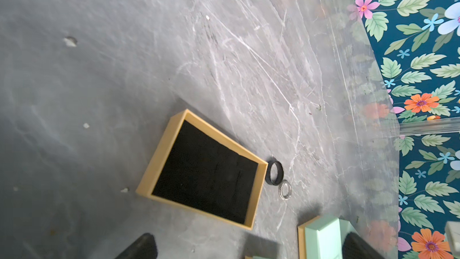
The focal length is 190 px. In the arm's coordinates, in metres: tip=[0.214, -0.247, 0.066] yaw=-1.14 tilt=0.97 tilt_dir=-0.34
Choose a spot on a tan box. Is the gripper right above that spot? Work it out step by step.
Tan box: pixel (159, 161)
Where the gripper would land: (194, 220)
Error right in the image ~ -0.033 m
Error up in the image ~ 0.036 m
Image right, in the arm's axes = (cos(yaw), sin(yaw)) = (cos(-1.14), sin(-1.14)) = (0.418, -0.909)
Image up, in the arm's axes = (-sin(yaw), cos(yaw)) = (0.909, 0.418)
Move = error right * image right + error up * image up = -0.033 * (0.418, -0.909) + 0.036 * (0.909, 0.418) = (0.019, 0.045) m
Target = tip + move = (0.214, -0.247) + (0.019, 0.045) = (0.233, -0.202) m
Distance to move = sqrt(0.019**2 + 0.045**2) = 0.049 m
Lined up (within 0.02 m)? 0.049 >= 0.02, so no
